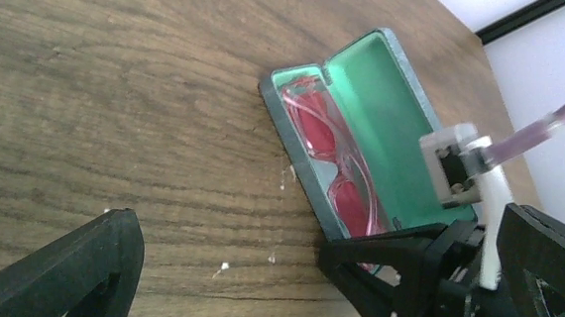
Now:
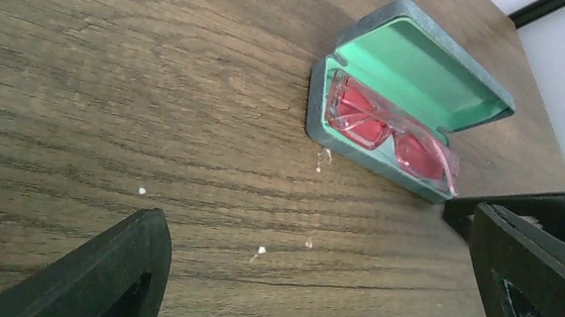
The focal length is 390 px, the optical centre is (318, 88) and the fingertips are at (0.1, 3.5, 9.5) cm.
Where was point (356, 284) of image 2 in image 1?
[318, 296]
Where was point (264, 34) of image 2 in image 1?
[230, 58]
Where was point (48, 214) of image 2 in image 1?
[13, 237]
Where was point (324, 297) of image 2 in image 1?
[286, 310]
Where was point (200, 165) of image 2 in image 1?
[165, 186]
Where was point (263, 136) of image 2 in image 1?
[228, 156]
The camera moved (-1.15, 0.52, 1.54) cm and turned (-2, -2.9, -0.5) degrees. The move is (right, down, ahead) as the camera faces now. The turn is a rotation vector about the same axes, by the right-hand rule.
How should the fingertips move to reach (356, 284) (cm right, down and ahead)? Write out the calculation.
Match in image 1: (318, 296)
Lens distortion: small
Corrected for the turn = (318, 296) rotated by (2, 2.9, 0.5) degrees = (336, 279)
Shift in x = 336 − 356 = -20 px
Pixels from centre = 336 − 318 = 18 px
Depth = (focal length × move right − pixels from centre × move ahead) / shift = (390 × (-1.15) − 18 × 1.54) / (-20) = (-448.5 − 27.72) / (-20) = -476.22 / (-20) = 23.8 cm
Right of the camera ≈ 2.4 cm
Down from the camera ≈ 12.1 cm
Offset = (right, down, depth) − fingertips = (2.4, 12.1, 23.8) − (0.1, 3.5, 9.5) = (2.3, 8.6, 14.3) cm
Between the fingers? no
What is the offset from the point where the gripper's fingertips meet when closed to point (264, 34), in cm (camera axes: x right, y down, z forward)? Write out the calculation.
Match in image 1: (230, 58)
Lens distortion: small
Corrected for the turn = (230, 58) rotated by (2, 2.9, 0.5) degrees = (251, 44)
Shift in x = 251 − 264 = -13 px
Pixels from centre = 251 − 318 = -67 px
Depth = (focal length × move right − pixels from centre × move ahead) / shift = (390 × (-1.15) − (-67) × 1.54) / (-13) = (-448.5 − (-103.18)) / (-13) = -345.32 / (-13) = 26.6 cm
Right of the camera = (x − centre x) × depth / focal length = (264 − 318) × 26.6 / 390 = -3.7 cm
Down from the camera = (y − centre y) × depth / focal length = (34 − 88) × 26.6 / 390 = -3.7 cm
Offset = (right, down, depth) − fingertips = (-3.7, -3.7, 26.6) − (0.1, 3.5, 9.5) = (-3.8, -7.2, 17.1) cm
Between the fingers? no
